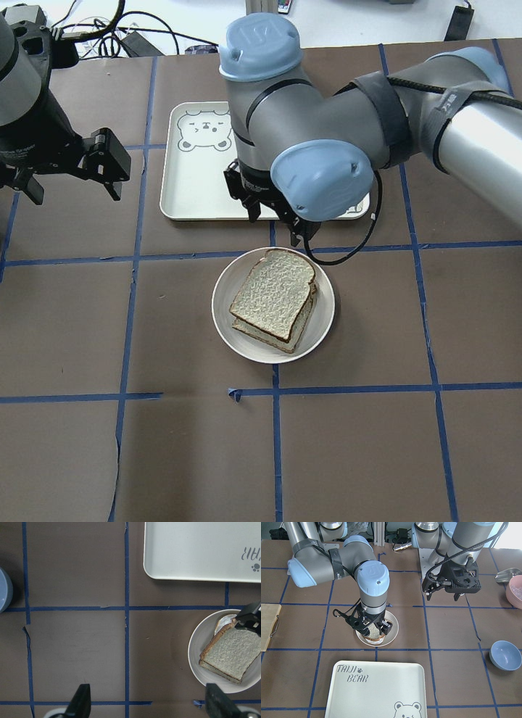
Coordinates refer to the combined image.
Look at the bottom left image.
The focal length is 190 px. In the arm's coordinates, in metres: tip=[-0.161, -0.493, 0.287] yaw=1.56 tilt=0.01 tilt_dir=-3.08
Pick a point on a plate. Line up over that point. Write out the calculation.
Plate: pixel (196, 648)
Spot straight below the gripper: (136, 632)
Error right in the picture ≈ 0.143 m
Error up in the picture ≈ -0.039 m
Picture right, in the arm's axes = (cos(yaw), sin(yaw)) = (cos(1.56), sin(1.56)) = (0.011, 1.000)
Picture up, in the arm's axes = (-sin(yaw), cos(yaw)) = (-1.000, 0.011)
Move = error right * picture right + error up * picture up = 0.143 * (0.011, 1.000) + (-0.039) * (-1.000, 0.011) = (0.041, 0.143) m
New position = tip + move = (-0.161, -0.493) + (0.041, 0.143) = (-0.120, -0.350) m
Length of the move = sqrt(0.041^2 + 0.143^2) = 0.149 m
Lined up already (within 0.02 m)? 0.149 >= 0.02, so no
